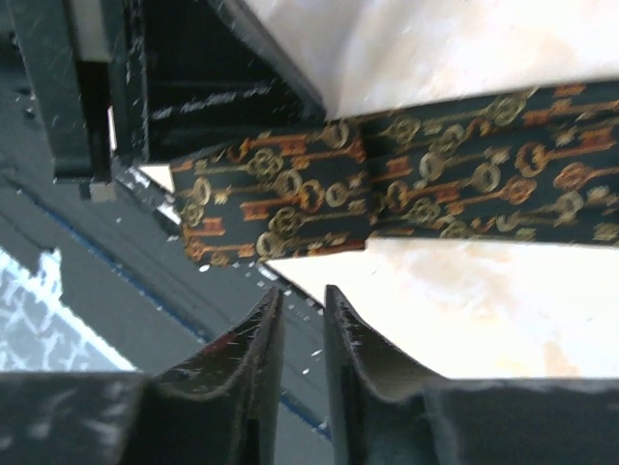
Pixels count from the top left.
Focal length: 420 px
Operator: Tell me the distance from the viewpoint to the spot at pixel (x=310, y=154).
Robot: 6.1 inches.
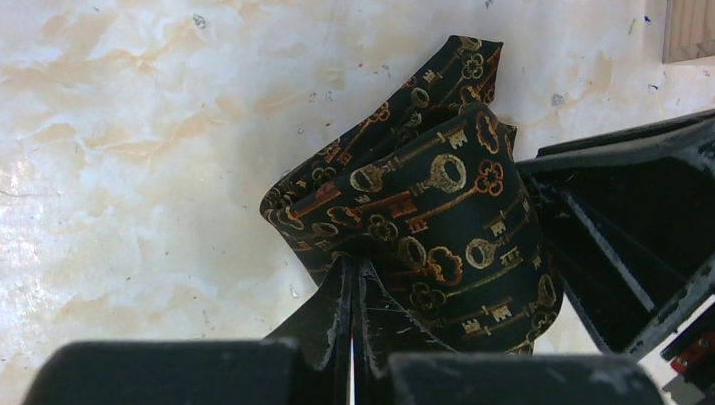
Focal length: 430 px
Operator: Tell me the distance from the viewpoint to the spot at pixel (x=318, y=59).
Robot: 7.2 inches.
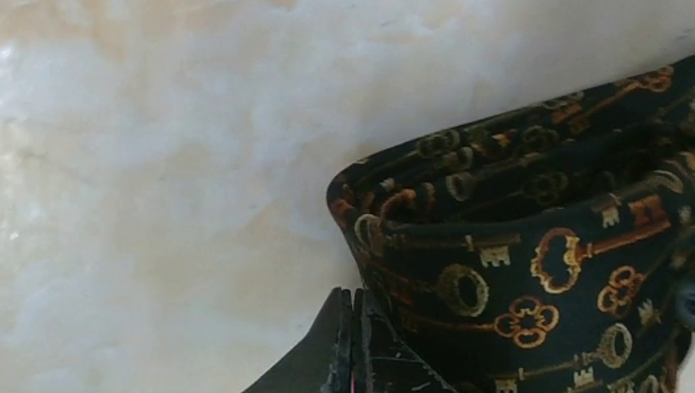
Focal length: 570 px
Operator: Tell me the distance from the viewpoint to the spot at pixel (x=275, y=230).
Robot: 6.2 inches.
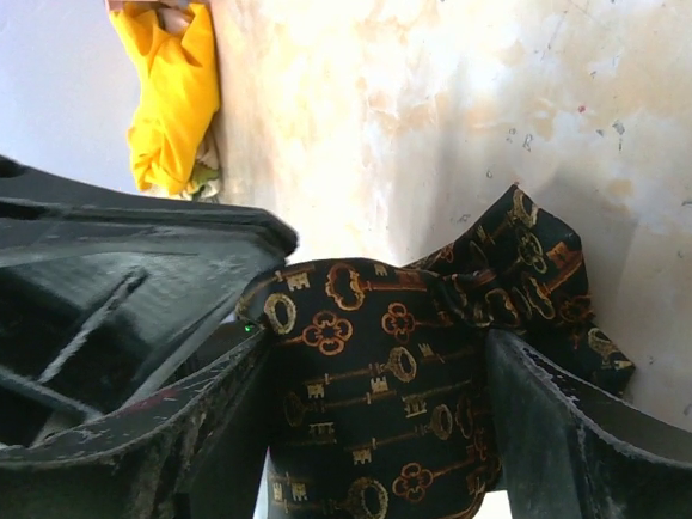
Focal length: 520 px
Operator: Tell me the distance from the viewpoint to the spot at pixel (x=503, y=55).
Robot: 5.2 inches.
